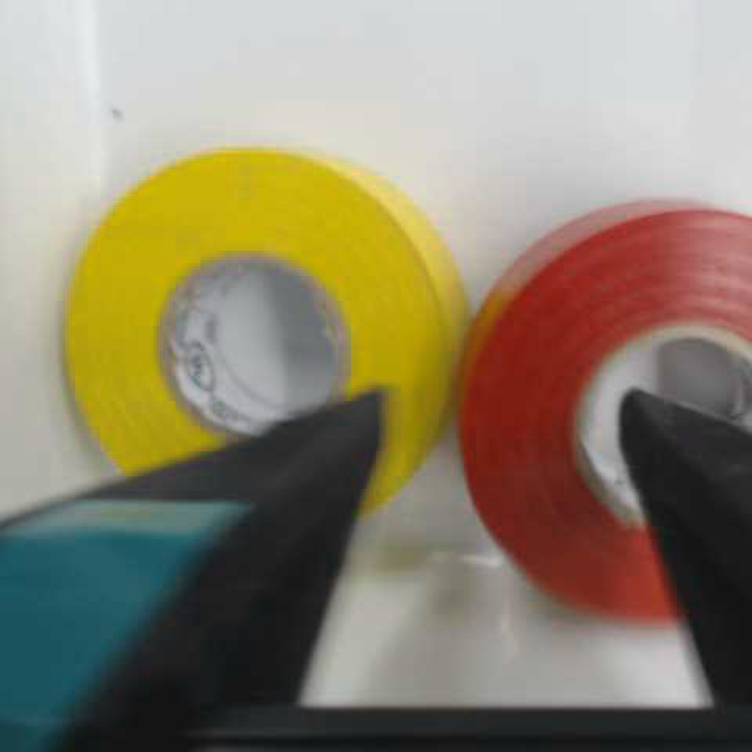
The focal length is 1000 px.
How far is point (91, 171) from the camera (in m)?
0.200
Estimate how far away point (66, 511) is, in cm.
10.2
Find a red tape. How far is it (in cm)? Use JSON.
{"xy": [549, 361], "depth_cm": 16.9}
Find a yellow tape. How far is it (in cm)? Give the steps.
Pixel: (268, 206)
Endpoints: (67, 293), (460, 348)
Size in pixels = sqrt((460 - 67)**2 + (348 - 293)**2) = 397 px
Real size ~ 7.4 cm
Distance = focal length * real size / size in pixels = 1000 * 7.4 / 397 = 18.6 cm
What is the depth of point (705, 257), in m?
0.165
